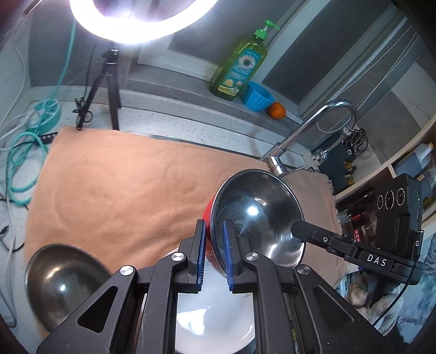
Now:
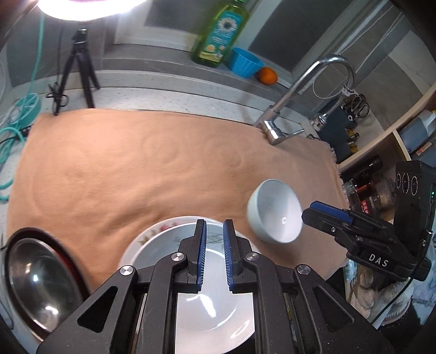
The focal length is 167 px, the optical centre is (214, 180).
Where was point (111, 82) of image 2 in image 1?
[133, 103]
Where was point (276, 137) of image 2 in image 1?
[281, 172]
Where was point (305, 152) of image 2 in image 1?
[305, 184]
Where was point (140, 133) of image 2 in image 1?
[162, 162]
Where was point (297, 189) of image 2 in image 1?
hidden
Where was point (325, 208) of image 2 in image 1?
moved
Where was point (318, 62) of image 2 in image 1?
[326, 105]
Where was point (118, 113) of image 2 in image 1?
[141, 140]
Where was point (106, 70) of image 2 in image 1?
[129, 91]
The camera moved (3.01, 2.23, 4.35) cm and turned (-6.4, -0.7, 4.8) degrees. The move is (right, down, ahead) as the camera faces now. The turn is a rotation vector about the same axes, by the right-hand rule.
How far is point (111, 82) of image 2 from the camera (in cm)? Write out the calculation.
In image 1: (133, 103)
Lens distortion: too large to triangulate
Depth by eye ≈ 31.6 cm
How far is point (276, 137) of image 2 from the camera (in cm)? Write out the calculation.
In image 1: (281, 172)
Lens distortion: too large to triangulate
Depth by eye ≈ 38.5 cm
